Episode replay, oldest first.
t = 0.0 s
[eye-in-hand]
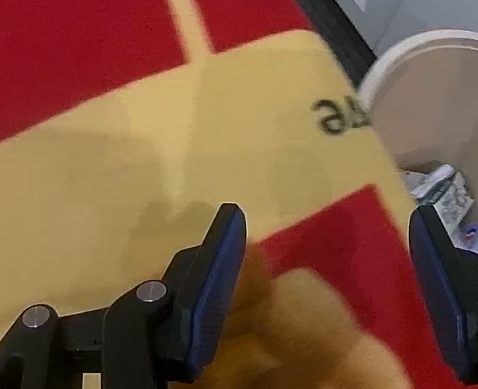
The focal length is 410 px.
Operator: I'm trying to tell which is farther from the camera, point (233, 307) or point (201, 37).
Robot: point (201, 37)
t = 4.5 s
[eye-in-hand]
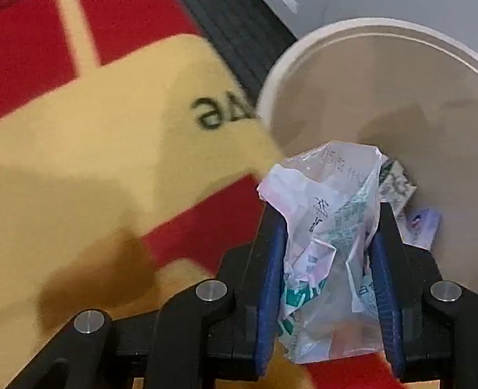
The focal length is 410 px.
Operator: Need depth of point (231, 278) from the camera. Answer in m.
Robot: 0.090 m
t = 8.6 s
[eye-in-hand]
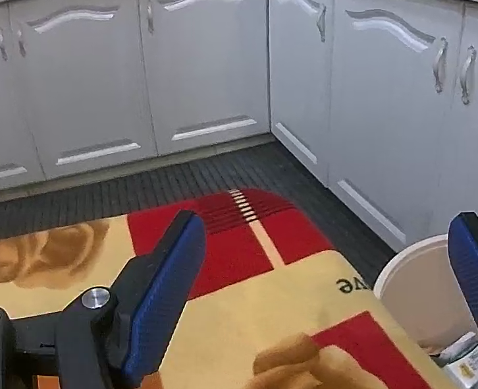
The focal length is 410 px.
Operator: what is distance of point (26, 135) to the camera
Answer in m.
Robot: 1.340 m
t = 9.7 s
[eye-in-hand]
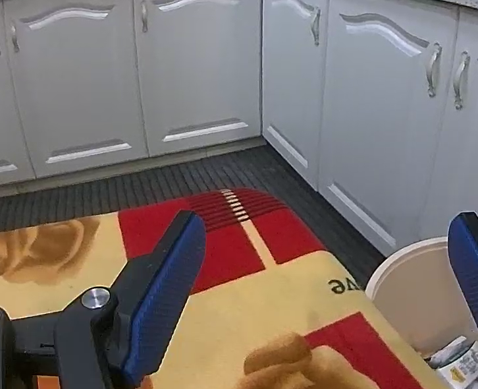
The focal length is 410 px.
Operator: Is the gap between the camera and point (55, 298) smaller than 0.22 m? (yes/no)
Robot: no
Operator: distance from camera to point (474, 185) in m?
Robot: 0.660 m
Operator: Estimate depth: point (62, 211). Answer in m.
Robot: 1.353 m
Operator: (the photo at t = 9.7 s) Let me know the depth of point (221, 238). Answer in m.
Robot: 0.423 m
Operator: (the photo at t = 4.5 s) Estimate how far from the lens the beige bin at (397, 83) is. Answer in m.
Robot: 0.372 m
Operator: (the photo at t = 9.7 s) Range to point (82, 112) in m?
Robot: 1.368 m
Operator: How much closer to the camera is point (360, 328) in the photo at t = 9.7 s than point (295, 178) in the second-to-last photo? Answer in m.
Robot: 1.137 m
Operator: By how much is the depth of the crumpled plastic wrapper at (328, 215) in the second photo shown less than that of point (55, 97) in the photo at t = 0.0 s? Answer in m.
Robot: 0.056 m
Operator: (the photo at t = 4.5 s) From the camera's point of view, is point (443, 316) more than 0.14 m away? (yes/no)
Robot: no
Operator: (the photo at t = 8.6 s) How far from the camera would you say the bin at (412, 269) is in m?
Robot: 0.481 m
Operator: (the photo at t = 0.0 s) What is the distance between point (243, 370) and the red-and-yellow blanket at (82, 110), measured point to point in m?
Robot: 0.120 m
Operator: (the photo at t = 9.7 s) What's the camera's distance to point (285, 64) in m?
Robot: 1.294 m
